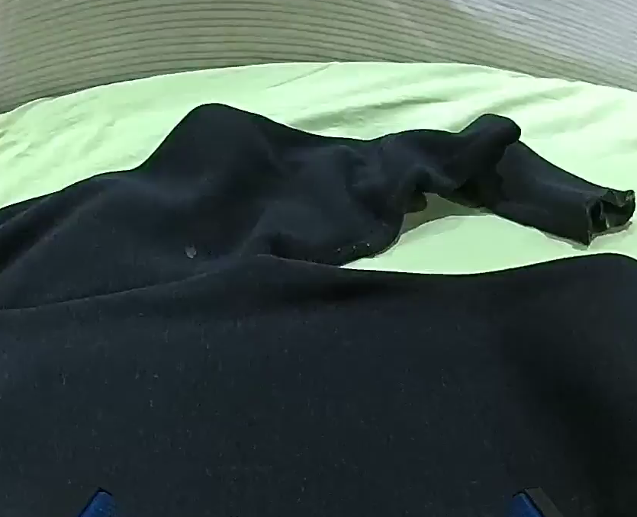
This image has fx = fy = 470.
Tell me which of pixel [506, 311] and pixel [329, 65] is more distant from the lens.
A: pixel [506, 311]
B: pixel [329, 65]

B

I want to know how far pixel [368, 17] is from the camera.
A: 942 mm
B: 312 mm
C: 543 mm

C

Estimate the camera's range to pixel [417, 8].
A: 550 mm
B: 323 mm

A

